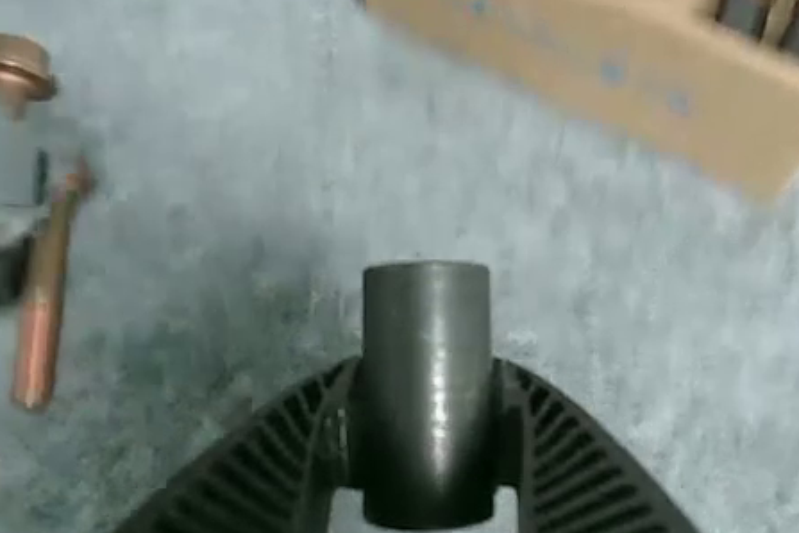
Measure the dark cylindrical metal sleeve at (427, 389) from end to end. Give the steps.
Actual span ≈ 3.6 cm
Edge pixels: (427, 262), (427, 530)
Span in pixels = 530 - 262 = 268 px
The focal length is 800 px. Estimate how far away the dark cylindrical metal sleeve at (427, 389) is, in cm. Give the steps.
Distance = focal length · actual span / span in pixels = 800 · 3.6 / 268 = 10.7 cm
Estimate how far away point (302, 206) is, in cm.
24.1
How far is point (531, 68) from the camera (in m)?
0.255
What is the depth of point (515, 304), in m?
0.226
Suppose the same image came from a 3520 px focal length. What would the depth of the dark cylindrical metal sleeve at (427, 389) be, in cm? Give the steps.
Distance = focal length · actual span / span in pixels = 3520 · 3.6 / 268 = 47.3 cm
